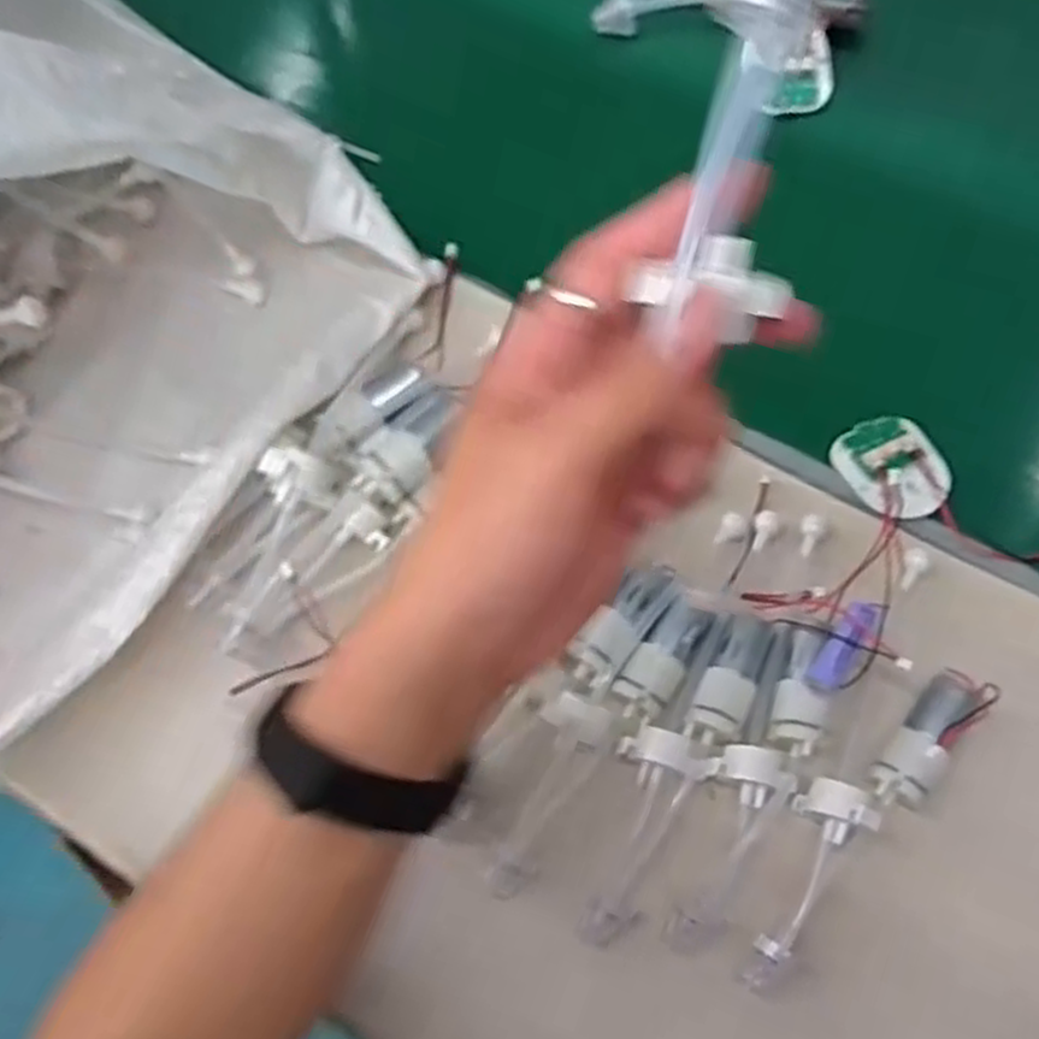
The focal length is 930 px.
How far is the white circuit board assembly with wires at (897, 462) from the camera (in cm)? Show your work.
Edges: (858, 422), (931, 517)
Real size ~ 6.0 cm
Size in the image = sqrt((931 - 858)**2 + (517 - 422)**2) = 120 px
Depth = focal length * real size / size in the image = 930 * 6.0 / 120 = 46.5 cm
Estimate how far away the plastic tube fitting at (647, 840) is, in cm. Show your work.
Edges: (689, 730), (585, 938)
Real size ~ 10.2 cm
Size in the image = sqrt((689 - 585)**2 + (938 - 730)**2) = 233 px
Depth = focal length * real size / size in the image = 930 * 10.2 / 233 = 40.7 cm
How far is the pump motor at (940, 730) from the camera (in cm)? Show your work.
Edges: (971, 678), (882, 804)
Real size ~ 6.9 cm
Size in the image = sqrt((971 - 882)**2 + (804 - 678)**2) = 154 px
Depth = focal length * real size / size in the image = 930 * 6.9 / 154 = 41.7 cm
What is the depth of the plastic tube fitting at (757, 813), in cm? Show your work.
Edges: (760, 746), (701, 947)
Real size ~ 9.1 cm
Size in the image = sqrt((760 - 701)**2 + (947 - 746)**2) = 209 px
Depth = focal length * real size / size in the image = 930 * 9.1 / 209 = 40.5 cm
